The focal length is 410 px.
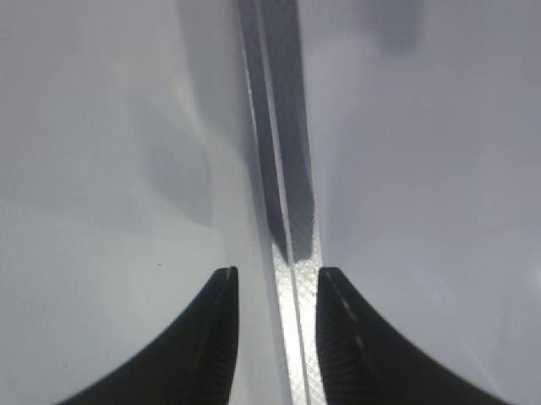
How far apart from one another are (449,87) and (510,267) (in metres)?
0.08

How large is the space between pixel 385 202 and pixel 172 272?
84 millimetres

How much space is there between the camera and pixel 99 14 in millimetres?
129

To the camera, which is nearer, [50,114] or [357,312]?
[357,312]

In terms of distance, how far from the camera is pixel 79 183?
146 millimetres

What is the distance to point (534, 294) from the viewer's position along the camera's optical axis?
166 millimetres

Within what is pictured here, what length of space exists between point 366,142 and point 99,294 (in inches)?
4.51

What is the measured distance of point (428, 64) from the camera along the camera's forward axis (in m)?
0.13

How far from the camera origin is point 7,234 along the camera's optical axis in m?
0.15

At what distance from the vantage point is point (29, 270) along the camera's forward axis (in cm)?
15.4

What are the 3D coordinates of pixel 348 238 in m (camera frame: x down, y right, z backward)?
(0.018, 0.029, -0.153)

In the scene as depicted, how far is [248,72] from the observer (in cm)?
13.4

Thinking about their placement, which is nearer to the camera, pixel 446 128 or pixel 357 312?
pixel 357 312

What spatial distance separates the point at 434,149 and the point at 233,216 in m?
0.07

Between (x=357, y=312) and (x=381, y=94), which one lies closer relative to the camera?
(x=357, y=312)

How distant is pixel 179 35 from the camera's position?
132 mm

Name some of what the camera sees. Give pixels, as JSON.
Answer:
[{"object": "grey frame rail", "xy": [287, 186]}]

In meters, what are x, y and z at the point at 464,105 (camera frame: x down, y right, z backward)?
(-0.028, 0.065, -0.140)
